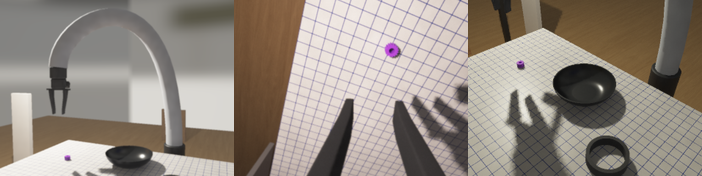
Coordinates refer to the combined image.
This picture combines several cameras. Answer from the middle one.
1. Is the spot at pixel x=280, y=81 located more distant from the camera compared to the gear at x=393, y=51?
Yes
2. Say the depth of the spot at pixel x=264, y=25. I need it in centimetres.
Approximately 114.7 cm.
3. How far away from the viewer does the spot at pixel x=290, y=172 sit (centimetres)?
Its depth is about 49.4 cm.
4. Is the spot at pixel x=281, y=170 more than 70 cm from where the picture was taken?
No
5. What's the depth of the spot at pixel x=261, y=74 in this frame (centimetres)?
The camera is 138.0 cm from the spot at pixel x=261, y=74.
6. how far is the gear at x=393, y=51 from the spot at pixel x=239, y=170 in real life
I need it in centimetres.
My estimate is 253.1 cm.
